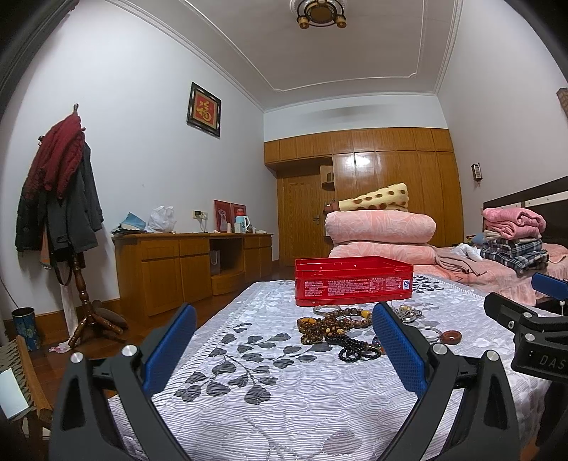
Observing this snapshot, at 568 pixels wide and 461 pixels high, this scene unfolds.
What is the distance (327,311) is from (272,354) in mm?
166

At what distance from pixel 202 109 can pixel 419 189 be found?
11.423ft

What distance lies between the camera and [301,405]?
132mm

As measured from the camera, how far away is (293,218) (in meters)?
4.347

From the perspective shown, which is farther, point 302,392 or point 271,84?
point 271,84

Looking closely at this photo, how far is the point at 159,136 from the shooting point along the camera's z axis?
1798mm

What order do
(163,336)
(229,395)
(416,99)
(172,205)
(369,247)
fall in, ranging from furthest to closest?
(416,99)
(172,205)
(369,247)
(229,395)
(163,336)

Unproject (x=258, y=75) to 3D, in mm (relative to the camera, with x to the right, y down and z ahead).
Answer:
(-420, -2756, 2825)

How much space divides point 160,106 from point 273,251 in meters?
3.180

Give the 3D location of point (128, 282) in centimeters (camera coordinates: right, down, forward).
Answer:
(-121.0, 31.5, 135.5)

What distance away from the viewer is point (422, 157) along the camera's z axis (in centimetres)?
295.2

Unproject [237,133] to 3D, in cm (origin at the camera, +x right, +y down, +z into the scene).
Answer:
(-75.4, -173.4, 313.8)

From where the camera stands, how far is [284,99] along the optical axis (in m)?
3.628

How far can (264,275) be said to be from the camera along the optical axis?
297.1cm

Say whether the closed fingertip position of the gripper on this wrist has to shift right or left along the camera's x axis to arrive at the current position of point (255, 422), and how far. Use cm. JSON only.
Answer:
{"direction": "left", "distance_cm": 2.0}

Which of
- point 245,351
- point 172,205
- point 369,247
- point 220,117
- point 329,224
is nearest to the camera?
point 245,351

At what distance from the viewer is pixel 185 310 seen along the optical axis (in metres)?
0.096

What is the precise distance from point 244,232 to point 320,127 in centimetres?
254.2

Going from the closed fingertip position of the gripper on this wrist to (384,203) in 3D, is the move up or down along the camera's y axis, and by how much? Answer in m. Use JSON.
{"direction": "up", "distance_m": 0.256}

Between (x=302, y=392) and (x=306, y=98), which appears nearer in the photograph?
(x=302, y=392)

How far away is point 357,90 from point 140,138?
368.3 centimetres

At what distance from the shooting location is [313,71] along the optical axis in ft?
9.072

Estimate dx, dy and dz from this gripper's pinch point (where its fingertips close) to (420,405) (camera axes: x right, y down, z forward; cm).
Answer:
(3.9, 1.2, -9.1)

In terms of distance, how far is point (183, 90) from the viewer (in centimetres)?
197.9

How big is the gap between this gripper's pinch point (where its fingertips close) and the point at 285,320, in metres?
0.215

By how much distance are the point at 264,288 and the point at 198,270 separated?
1450 millimetres

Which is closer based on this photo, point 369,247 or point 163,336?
point 163,336
